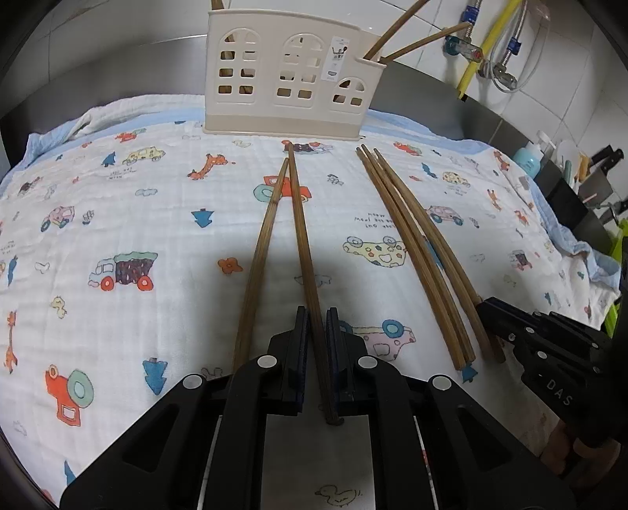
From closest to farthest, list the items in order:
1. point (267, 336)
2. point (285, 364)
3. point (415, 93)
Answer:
point (285, 364) < point (267, 336) < point (415, 93)

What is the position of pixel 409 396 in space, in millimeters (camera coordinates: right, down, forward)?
(31, 48, 67)

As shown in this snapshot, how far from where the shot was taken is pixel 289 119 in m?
0.234

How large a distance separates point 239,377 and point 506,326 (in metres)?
0.164

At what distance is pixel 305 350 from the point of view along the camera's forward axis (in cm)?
9.3

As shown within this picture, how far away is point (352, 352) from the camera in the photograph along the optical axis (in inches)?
3.41

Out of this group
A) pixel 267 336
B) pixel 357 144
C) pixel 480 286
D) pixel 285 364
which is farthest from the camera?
pixel 357 144

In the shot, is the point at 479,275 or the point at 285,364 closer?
the point at 285,364

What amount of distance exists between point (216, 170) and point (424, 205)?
0.199 meters

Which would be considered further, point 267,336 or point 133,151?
point 133,151

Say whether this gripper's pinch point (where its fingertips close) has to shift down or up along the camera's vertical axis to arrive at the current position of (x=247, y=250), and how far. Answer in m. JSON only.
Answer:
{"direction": "up", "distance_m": 0.037}

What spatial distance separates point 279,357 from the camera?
8.5cm

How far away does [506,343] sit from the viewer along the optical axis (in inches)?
5.60

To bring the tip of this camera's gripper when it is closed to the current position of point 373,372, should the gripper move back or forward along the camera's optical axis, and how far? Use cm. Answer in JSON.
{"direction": "back", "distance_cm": 5.7}

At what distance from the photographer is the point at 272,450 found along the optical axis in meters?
0.082

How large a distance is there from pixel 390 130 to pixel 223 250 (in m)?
0.329

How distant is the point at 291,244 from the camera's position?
0.512 feet

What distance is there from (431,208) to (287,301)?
177mm

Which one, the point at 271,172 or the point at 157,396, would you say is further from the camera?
the point at 271,172

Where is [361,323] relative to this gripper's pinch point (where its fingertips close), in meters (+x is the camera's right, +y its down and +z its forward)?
(0.026, 0.005, 0.002)

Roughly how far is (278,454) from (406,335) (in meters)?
0.098

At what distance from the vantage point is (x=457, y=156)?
362 millimetres

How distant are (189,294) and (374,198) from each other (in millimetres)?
166

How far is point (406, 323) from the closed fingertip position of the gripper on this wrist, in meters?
0.057

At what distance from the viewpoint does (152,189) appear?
15.9cm

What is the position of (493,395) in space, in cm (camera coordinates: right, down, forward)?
(12.5, 10.0, 11.4)

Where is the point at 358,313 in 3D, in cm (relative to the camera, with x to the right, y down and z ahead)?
(2.4, 3.5, 13.7)
